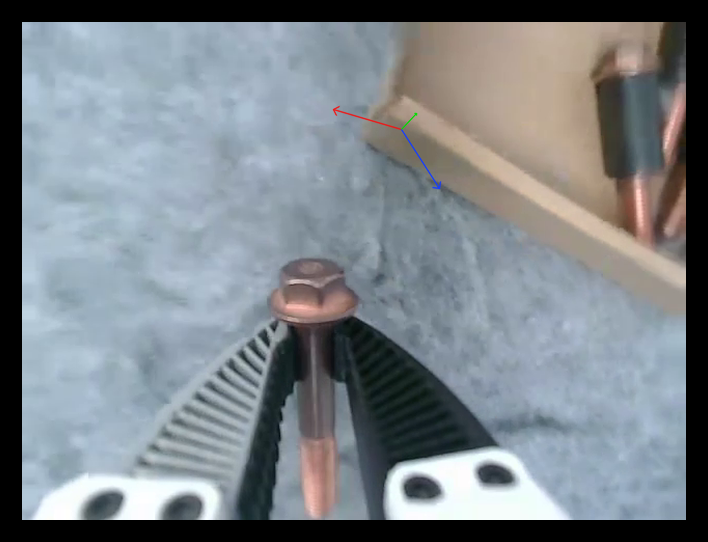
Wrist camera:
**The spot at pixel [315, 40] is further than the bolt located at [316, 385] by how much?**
About 3.9 cm.

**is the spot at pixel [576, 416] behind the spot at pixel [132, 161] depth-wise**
Yes.

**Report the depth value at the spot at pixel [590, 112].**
Around 17.6 cm.

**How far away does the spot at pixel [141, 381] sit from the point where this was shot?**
I'd say 15.8 cm.

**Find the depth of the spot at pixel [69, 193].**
I'd estimate 15.4 cm.

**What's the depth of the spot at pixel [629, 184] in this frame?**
Approximately 17.2 cm.

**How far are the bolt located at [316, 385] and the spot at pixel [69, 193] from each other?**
Close to 10.5 cm.

